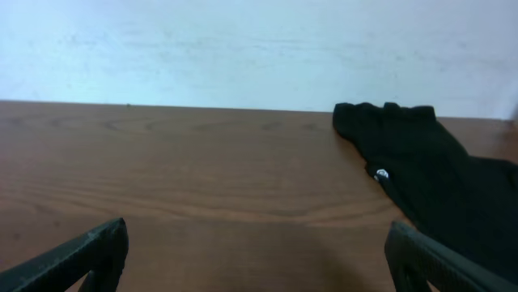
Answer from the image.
hmm, the small pale round logo located at (380, 173)... left of my hand or right? Tell me briefly.
Answer: Should be right.
hmm, the black garment located at (438, 191)... left of my hand or right? Tell me briefly.
Answer: Should be right.
how much further does the gripper need to advance to be level with the black garment located at (438, 191)
Tell me briefly.
Answer: Roughly 22.6 centimeters ahead of the tips.
If the gripper moves 62 centimeters in the direction it points, is it still short of the small pale round logo located at (380, 173), or not? Yes or no?
Answer: No
